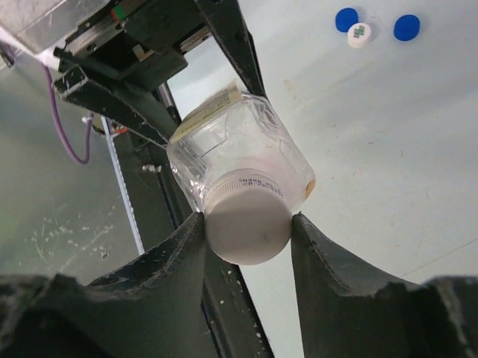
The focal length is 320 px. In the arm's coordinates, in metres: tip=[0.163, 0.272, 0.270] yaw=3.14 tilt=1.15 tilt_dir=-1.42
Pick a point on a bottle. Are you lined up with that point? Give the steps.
Bottle: pixel (234, 145)
Spot straight below the gripper: (249, 218)
Gap right in the picture ≈ -0.014 m
Gap up in the picture ≈ 0.043 m
Picture right, in the arm's axes = (cos(yaw), sin(yaw)) = (cos(3.14), sin(3.14)) = (-1.000, 0.002)
Picture up, in the arm's axes = (-sin(yaw), cos(yaw)) = (-0.002, -1.000)
Move = gap right × picture right + gap up × picture up = -0.014 × (-1.000, 0.002) + 0.043 × (-0.002, -1.000) = (0.014, -0.043) m
New position = tip + move = (0.163, 0.272) + (0.014, -0.043) = (0.177, 0.229) m
Distance to move = √(0.014² + (-0.043)²) = 0.045 m
Lined up (within 0.02 m)? 0.045 ≥ 0.02, so no
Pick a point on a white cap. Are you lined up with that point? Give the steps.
White cap: pixel (359, 34)
Spot straight below the gripper: (249, 218)
Gap right in the picture ≈ 0.066 m
Gap up in the picture ≈ 0.265 m
Picture right, in the arm's axes = (cos(yaw), sin(yaw)) = (cos(3.14), sin(3.14)) = (-1.000, 0.002)
Picture up, in the arm's axes = (-sin(yaw), cos(yaw)) = (-0.002, -1.000)
Move = gap right × picture right + gap up × picture up = 0.066 × (-1.000, 0.002) + 0.265 × (-0.002, -1.000) = (-0.067, -0.265) m
New position = tip + move = (0.163, 0.272) + (-0.067, -0.265) = (0.096, 0.007) m
Distance to move = √((-0.067)² + (-0.265)²) = 0.273 m
Lined up (within 0.02 m)? 0.273 ≥ 0.02, so no
